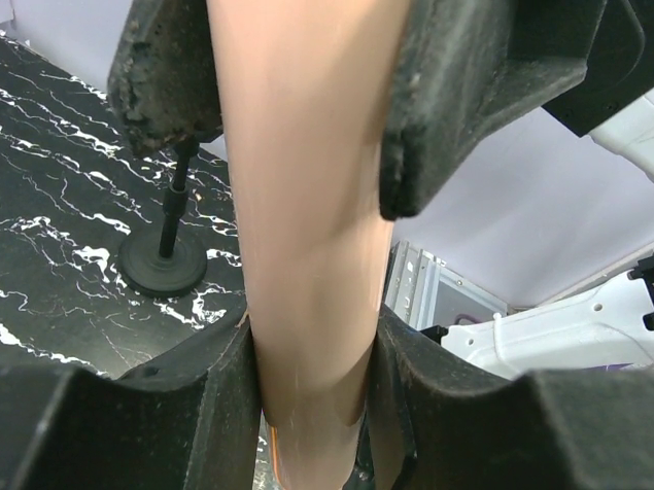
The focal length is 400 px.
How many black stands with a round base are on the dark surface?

Just one.

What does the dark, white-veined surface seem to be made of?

It looks like marble or a marble-patterned material.

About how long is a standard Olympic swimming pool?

An Olympic swimming pool is 50 metres long.

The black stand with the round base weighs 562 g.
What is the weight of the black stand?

562 g.

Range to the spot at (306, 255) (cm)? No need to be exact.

7 centimetres

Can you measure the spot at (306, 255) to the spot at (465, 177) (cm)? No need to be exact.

57 centimetres

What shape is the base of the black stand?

The base is a round, flat disc.

